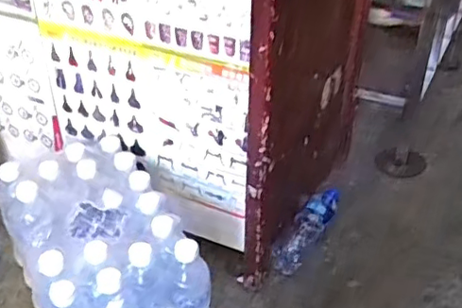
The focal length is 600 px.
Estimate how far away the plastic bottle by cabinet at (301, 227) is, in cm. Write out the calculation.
Edges: (333, 188), (277, 272)
True size ≈ 18.8 cm
Size in pixels = √((333 − 277)² + (272 − 188)²) = 101 px
Distance = focal length × true size / size in pixels = 600 × 18.8 / 101 = 111.7 cm
